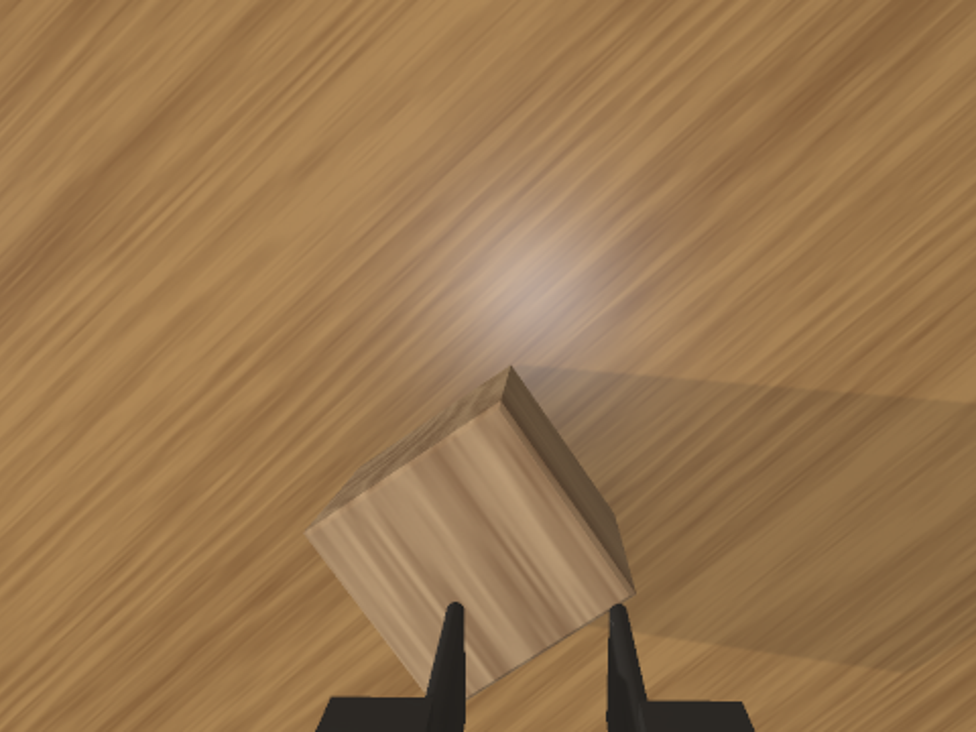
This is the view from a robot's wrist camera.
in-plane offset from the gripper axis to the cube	Left by 1.2 centimeters, up by 1.4 centimeters.
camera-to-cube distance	14.2 centimeters.
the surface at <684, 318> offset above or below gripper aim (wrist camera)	Up by 5.1 centimeters.
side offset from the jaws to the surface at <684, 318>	Right by 3.6 centimeters.
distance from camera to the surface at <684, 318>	18.2 centimeters.
